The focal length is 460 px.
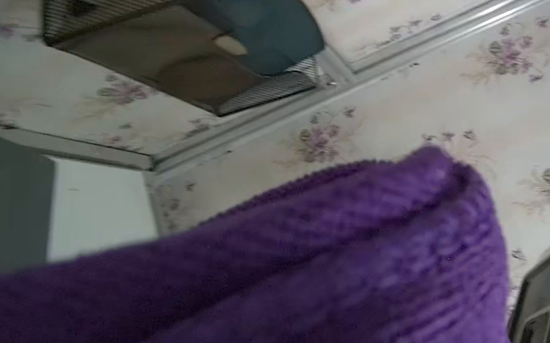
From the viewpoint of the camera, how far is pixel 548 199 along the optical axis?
696mm

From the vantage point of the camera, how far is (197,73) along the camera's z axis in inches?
22.18

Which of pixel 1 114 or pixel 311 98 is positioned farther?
pixel 311 98

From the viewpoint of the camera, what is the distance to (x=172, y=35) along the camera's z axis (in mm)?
482

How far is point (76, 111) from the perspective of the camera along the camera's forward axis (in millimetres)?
776

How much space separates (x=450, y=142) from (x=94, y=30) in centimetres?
57.2

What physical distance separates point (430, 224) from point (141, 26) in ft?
1.43

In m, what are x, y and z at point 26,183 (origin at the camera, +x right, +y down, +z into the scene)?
(-0.274, 0.012, 0.656)

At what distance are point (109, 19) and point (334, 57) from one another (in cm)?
40.0

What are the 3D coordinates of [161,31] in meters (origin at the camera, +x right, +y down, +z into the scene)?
(-0.096, -0.122, 0.470)

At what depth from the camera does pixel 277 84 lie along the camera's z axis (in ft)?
2.04

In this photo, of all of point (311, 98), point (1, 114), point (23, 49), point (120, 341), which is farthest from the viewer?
point (311, 98)

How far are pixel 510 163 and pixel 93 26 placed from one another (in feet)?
2.06

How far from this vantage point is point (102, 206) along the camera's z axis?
0.81 m

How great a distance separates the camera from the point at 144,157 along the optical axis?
97.4 cm

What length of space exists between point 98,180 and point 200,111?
0.610 feet

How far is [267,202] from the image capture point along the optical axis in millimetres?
68

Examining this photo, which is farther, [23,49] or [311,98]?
[311,98]

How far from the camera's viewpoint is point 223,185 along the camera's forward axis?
0.96m

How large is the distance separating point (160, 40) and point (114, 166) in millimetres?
446

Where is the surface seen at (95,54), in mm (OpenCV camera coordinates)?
(-152, -101, 482)

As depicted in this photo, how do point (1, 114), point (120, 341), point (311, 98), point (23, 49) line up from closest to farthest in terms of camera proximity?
point (120, 341), point (23, 49), point (1, 114), point (311, 98)

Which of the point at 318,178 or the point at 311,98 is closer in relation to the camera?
the point at 318,178
